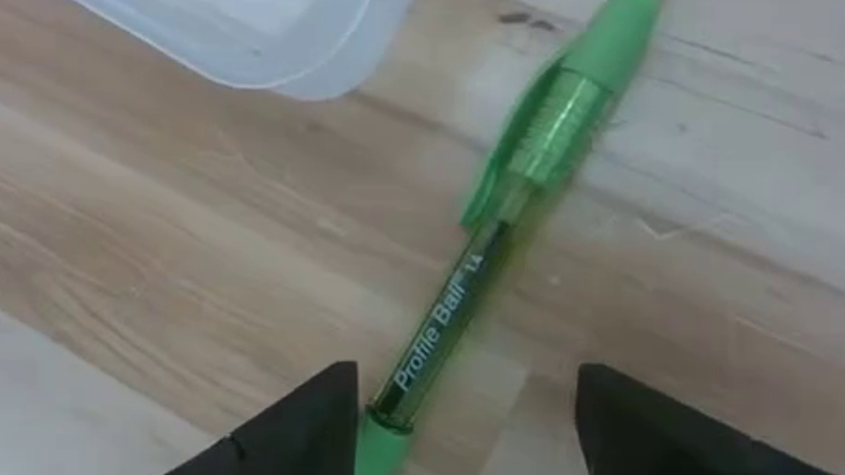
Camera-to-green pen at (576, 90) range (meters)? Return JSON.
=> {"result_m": 0.099}
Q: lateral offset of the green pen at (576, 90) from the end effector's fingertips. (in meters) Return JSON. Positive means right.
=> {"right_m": 0.016}
